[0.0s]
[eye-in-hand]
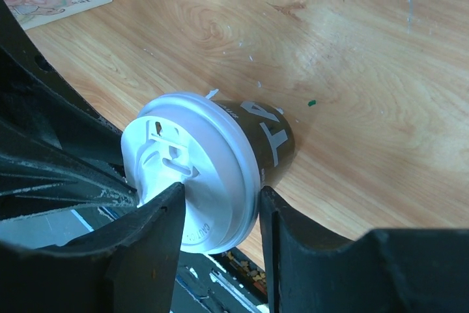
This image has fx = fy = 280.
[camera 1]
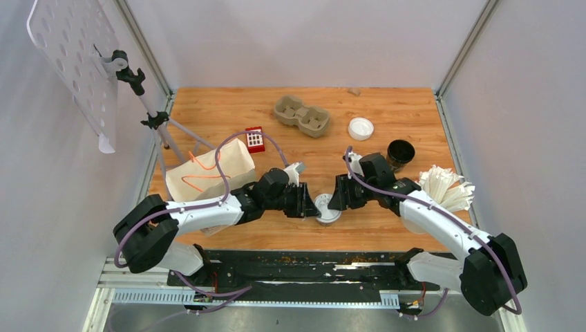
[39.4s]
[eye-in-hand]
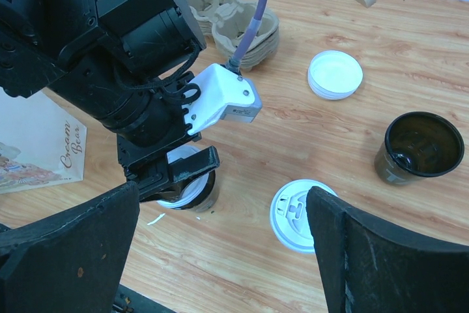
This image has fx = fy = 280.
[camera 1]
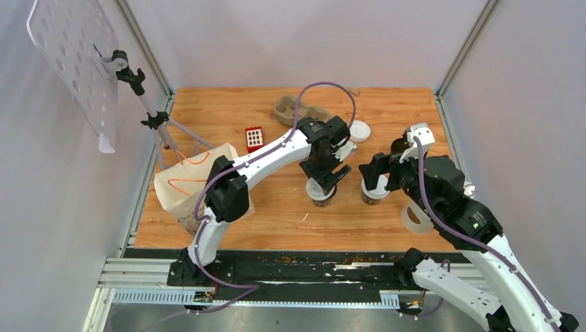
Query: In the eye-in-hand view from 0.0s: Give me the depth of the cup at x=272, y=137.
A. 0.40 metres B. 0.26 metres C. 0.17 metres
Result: C
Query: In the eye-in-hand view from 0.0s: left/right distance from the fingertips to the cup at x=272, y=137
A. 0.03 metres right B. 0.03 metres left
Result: A
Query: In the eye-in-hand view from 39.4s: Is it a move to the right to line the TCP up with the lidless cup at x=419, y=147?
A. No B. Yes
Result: B
